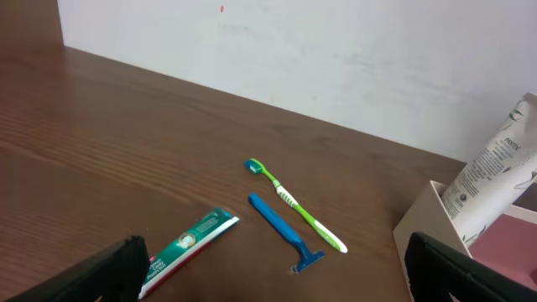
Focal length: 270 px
(1) distance left right from fingers to the white Pantene tube at (497, 176)? In meters, please. Use signs: + is right.
Solution: +0.211
(2) Is the toothbrush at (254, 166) within a radius of 0.4 metres around the gripper fingertips? Yes or no?
Solution: yes
(3) How far forward, along the gripper's axis, is the white Pantene tube at (497, 176) from the tips of the jaws? In meters, please.
Solution: 0.145
(4) Along the approach axis only, how far from the fingertips to the teal toothpaste tube at (219, 221)? In meters, please.
Solution: 0.162
(5) The gripper tips — how far from the long blue handle? In meters, please.
Solution: 0.238
(6) Gripper needs to go left or right to reach the teal toothpaste tube at (219, 221)?
Solution: left
